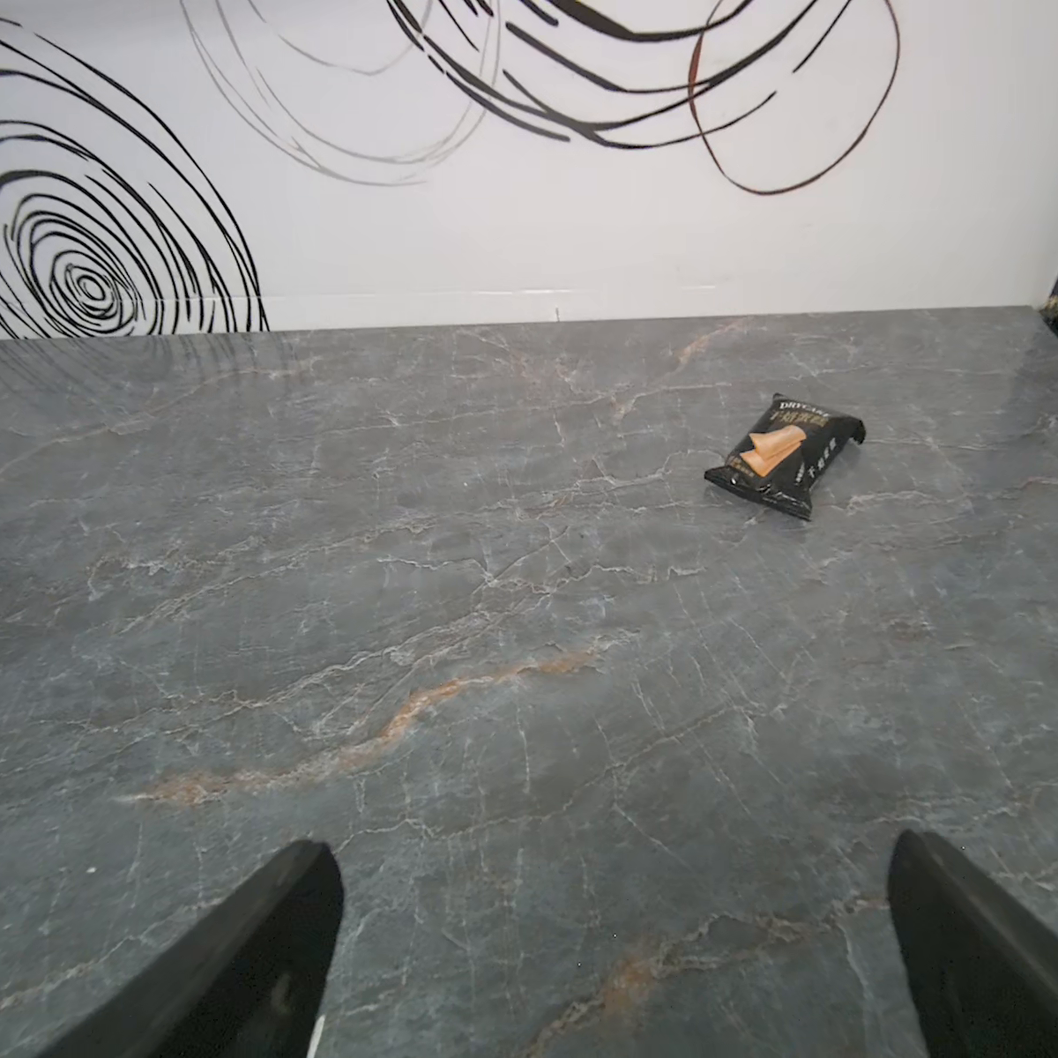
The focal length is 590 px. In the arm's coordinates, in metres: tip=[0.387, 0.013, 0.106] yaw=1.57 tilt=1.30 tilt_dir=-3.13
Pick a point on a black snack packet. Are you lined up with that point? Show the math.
Black snack packet: pixel (783, 455)
Where the gripper would land if it went straight down: (636, 1009)
Error right in the picture ≈ 0.076 m
Error up in the picture ≈ 0.194 m
Picture right, in the arm's axes = (cos(yaw), sin(yaw)) = (cos(1.57), sin(1.57)) = (0.001, 1.000)
Picture up, in the arm's axes = (-sin(yaw), cos(yaw)) = (-1.000, 0.001)
Move = error right · picture right + error up · picture up = 0.076 · (0.001, 1.000) + 0.194 · (-1.000, 0.001) = (-0.194, 0.076) m
Target = tip + move = (0.387, 0.013) + (-0.194, 0.076) = (0.193, 0.089) m
Distance to move = √((-0.194)² + 0.076²) = 0.208 m
Lined up (within 0.02 m)? 0.208 ≥ 0.02, so no
